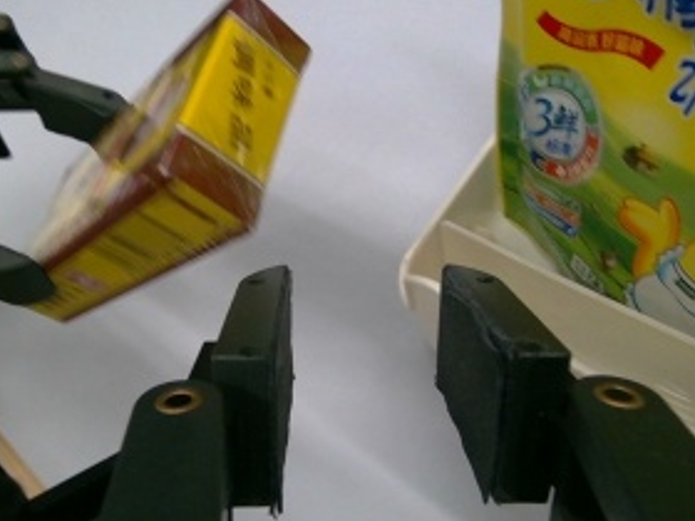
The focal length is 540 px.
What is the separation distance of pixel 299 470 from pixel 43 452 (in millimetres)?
138

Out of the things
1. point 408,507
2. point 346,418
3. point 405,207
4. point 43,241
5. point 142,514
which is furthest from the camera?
point 405,207

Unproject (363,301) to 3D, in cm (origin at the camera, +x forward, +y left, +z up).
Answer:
(27.0, -0.8, -2.0)

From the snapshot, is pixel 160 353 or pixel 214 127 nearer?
pixel 214 127

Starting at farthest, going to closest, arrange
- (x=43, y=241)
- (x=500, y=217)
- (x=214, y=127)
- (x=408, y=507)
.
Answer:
(x=500, y=217)
(x=408, y=507)
(x=43, y=241)
(x=214, y=127)

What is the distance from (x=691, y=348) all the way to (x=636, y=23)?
0.313ft

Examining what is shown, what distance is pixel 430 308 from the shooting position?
0.19m

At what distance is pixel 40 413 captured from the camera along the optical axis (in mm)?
277

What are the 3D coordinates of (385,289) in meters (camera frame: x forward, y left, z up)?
(0.272, -0.019, -0.014)

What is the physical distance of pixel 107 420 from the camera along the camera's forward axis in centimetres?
26.7

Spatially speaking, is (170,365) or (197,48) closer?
(197,48)

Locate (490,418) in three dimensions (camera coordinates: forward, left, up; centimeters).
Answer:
(7.6, -2.0, -2.2)

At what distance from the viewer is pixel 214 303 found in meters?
0.29

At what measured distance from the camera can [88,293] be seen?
0.16m

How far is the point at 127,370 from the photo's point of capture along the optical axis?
0.28 metres

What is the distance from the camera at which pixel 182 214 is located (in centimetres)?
11.6

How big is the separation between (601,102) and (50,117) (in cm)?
18.4

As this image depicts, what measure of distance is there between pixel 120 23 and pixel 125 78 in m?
0.07

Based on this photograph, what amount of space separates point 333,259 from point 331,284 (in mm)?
15

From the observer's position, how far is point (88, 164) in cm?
16.8

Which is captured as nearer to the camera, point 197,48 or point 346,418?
point 197,48

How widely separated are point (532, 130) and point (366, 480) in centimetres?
15.5

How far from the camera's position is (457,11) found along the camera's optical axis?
36.1 cm
